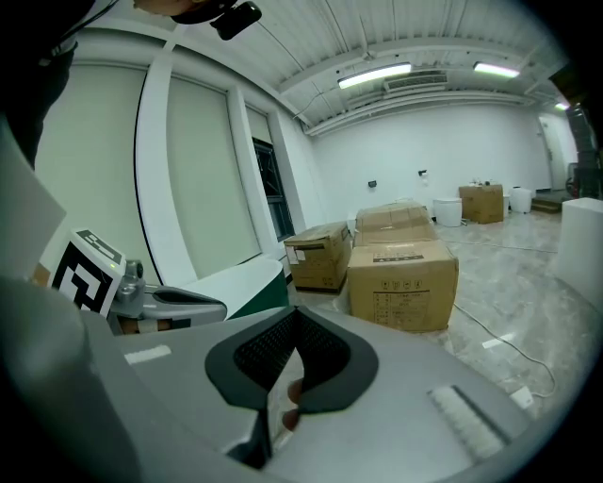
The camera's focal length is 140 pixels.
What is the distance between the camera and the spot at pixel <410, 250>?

2.1 feet

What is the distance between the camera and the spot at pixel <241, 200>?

4.5 feet

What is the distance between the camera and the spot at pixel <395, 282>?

1.9 feet

